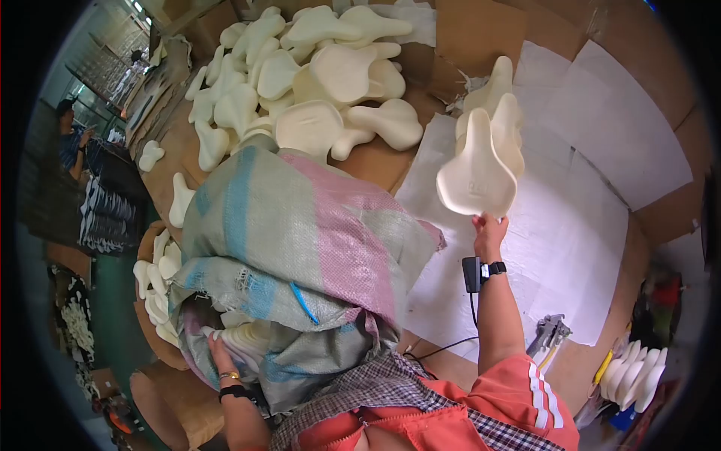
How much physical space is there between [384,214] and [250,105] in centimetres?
68.7

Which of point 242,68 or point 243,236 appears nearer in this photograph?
point 243,236

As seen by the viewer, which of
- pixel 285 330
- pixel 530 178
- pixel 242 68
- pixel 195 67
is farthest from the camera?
pixel 195 67

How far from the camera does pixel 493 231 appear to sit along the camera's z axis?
44.7cm

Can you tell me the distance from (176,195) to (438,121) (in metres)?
1.077

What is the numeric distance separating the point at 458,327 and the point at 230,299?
1.668ft

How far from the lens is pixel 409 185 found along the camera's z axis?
24.85 inches

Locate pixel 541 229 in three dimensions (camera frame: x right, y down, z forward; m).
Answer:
(0.490, 0.026, 0.522)

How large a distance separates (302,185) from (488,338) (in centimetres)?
42.5

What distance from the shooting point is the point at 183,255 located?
1.677 ft

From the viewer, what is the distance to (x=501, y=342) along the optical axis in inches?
11.71

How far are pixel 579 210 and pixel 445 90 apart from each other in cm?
62.7

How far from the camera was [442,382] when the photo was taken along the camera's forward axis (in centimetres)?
25.7

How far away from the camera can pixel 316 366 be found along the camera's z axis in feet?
1.139

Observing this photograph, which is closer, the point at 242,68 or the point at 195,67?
the point at 242,68

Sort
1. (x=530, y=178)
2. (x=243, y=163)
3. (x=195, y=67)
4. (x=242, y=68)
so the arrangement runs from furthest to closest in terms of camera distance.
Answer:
(x=195, y=67), (x=242, y=68), (x=530, y=178), (x=243, y=163)

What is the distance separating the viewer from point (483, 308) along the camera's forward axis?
0.373 metres

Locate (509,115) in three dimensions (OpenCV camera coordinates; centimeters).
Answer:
(36.2, -26.7, 46.7)

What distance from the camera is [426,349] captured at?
1.640ft

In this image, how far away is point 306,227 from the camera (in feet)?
1.197

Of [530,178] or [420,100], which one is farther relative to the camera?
[420,100]

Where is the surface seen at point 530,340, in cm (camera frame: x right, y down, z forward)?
(45.1, 33.6, 46.2)

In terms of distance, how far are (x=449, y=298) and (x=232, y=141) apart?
37.45 inches
